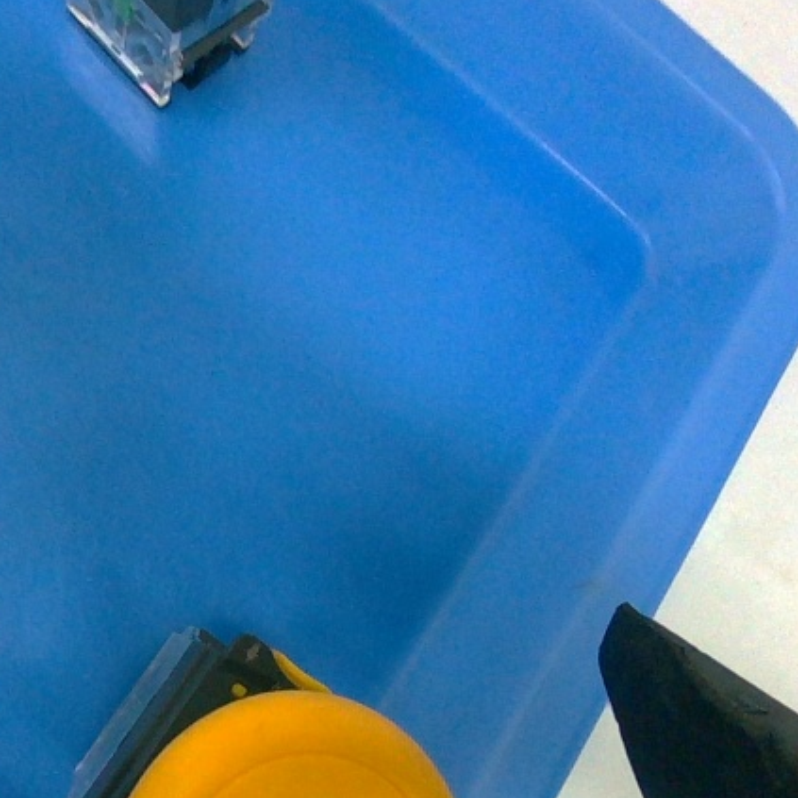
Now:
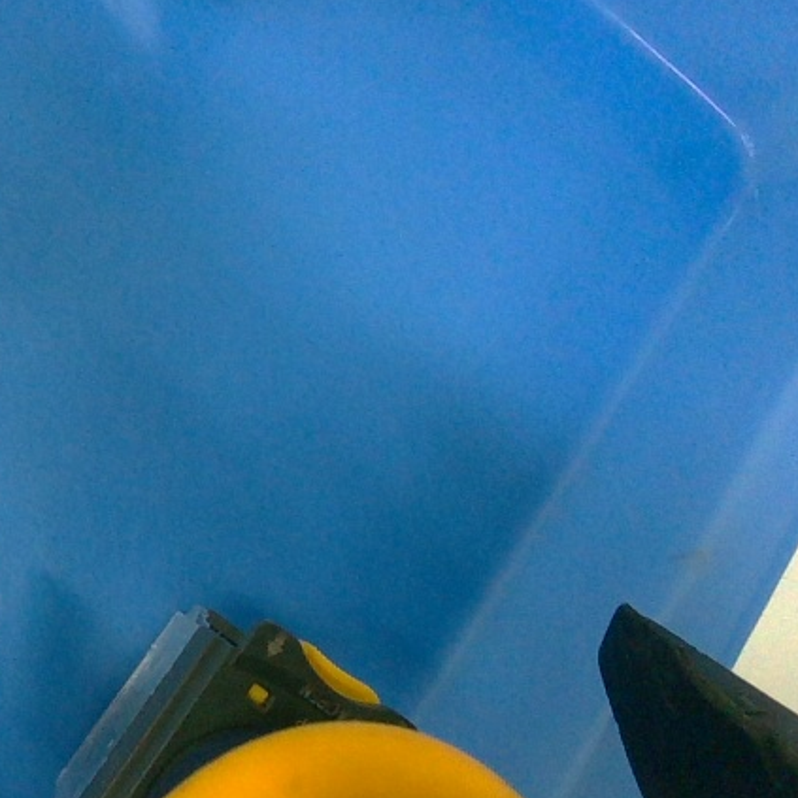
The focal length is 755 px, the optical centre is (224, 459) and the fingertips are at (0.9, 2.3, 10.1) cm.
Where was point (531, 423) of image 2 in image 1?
[480, 465]
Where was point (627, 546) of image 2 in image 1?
[545, 575]
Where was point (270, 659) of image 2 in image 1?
[248, 663]
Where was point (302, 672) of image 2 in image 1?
[273, 673]
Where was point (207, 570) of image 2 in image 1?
[201, 595]
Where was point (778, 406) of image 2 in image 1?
[663, 458]
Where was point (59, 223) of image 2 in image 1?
[79, 307]
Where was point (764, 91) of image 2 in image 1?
[663, 202]
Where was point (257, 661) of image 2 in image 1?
[238, 665]
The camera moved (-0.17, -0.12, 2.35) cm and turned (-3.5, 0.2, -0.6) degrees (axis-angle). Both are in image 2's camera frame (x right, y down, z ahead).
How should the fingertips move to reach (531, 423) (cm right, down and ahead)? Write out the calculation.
In image 1: (480, 465)
Lens distortion: small
With the camera's turn undone = (480, 465) rotated by (3.5, -0.2, 0.6) degrees = (478, 422)
Parallax in x = 478 - 531 = -53 px
Pixels from centre = 478 - 224 = 254 px
Depth = (focal length * move right - pixels from centre * move ahead) / parallax = (755 * (-0.17) - 254 * 2.35) / (-53) = (-128.35 - 596.9) / (-53) = -725.25 / (-53) = 13.7 cm
Right of the camera = (x - centre x) * depth / focal length = (531 - 224) * 13.7 / 755 = 5.6 cm
Down from the camera = (y - centre y) * depth / focal length = (423 - 459) * 13.7 / 755 = -0.7 cm
Offset = (right, down, depth) - fingertips = (5.6, -0.7, 13.7) - (0.9, 2.3, 10.1) = (4.7, -3.0, 3.6) cm
Would closing now pinch that exact spot? no
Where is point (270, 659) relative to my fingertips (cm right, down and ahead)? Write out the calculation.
In image 1: (248, 663)
Lens distortion: small
With the camera's turn undone = (248, 663) rotated by (3.5, -0.2, 0.6) degrees = (243, 614)
Parallax in y = 614 - 659 = -45 px
Pixels from centre = 614 - 459 = 155 px
Depth = (focal length * move down - pixels from centre * move ahead) / parallax = (755 * (-0.12) - 155 * 2.35) / (-45) = (-90.6 - 364.25) / (-45) = -454.85 / (-45) = 10.1 cm
Right of the camera = (x - centre x) * depth / focal length = (270 - 224) * 10.1 / 755 = 0.6 cm
Down from the camera = (y - centre y) * depth / focal length = (659 - 459) * 10.1 / 755 = 2.7 cm
Offset = (right, down, depth) - fingertips = (0.6, 2.7, 10.1) - (0.9, 2.3, 10.1) = (-0.3, 0.4, 0.0) cm
Would closing now pinch that exact spot? yes
